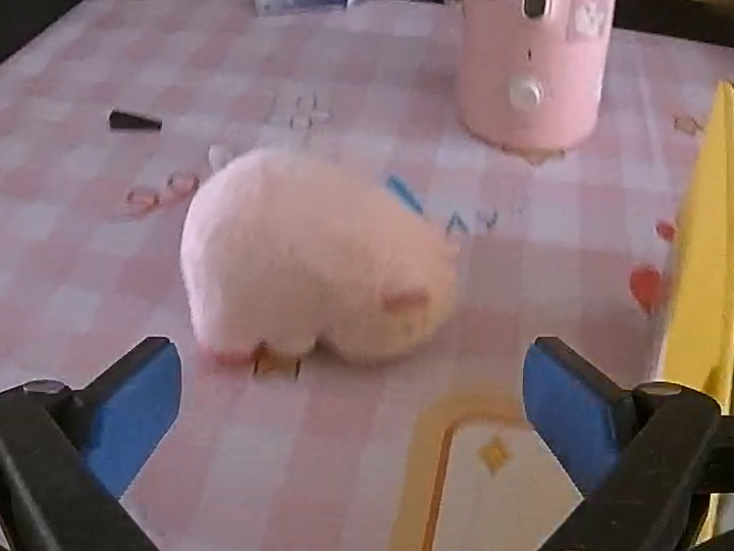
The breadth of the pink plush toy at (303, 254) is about 6.9 cm.
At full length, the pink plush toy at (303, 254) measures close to 10.3 cm.
